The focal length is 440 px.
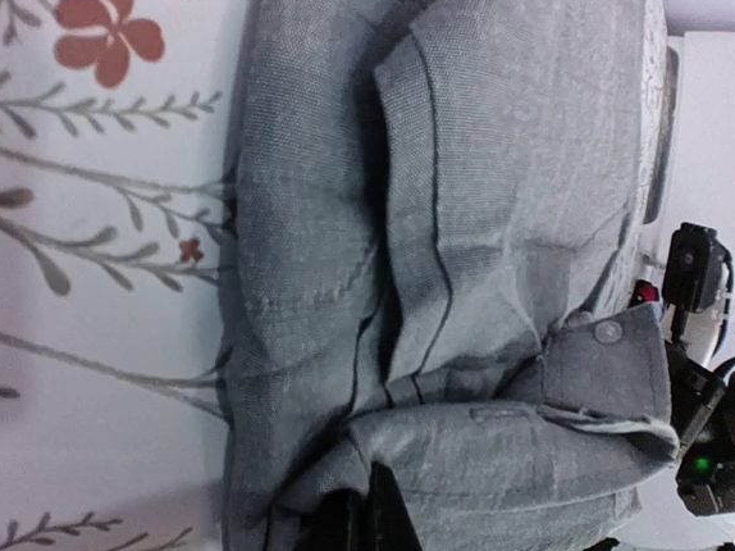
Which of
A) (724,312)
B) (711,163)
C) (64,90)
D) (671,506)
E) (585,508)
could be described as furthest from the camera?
(671,506)

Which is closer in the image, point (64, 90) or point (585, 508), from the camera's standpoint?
point (64, 90)

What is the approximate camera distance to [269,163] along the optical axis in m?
0.063

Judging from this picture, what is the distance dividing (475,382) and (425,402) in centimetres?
2.2

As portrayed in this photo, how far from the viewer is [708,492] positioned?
0.247m

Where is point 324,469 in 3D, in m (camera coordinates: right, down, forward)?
(-0.009, 0.039, 0.082)

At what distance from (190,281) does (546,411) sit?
0.111m

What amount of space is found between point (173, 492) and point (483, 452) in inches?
3.08

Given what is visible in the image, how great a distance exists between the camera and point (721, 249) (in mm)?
209

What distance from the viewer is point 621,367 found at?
13.7 cm

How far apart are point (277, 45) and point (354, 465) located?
79 millimetres

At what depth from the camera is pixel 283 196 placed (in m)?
0.066

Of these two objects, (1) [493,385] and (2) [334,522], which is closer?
(2) [334,522]

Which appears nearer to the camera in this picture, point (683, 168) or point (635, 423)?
point (635, 423)

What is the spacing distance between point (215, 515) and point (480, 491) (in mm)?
69

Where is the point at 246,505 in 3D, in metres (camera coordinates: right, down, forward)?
(-0.024, 0.047, 0.079)

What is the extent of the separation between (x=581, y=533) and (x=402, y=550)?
0.327 ft

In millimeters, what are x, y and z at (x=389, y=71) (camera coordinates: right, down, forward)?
(4, -34, 67)

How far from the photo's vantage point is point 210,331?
0.216ft

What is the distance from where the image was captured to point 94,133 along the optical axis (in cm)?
4.5

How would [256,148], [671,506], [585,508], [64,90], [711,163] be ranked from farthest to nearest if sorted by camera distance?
[671,506] > [711,163] > [585,508] > [256,148] > [64,90]

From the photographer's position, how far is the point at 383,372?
9.7 centimetres

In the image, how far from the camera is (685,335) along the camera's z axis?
9.10 inches
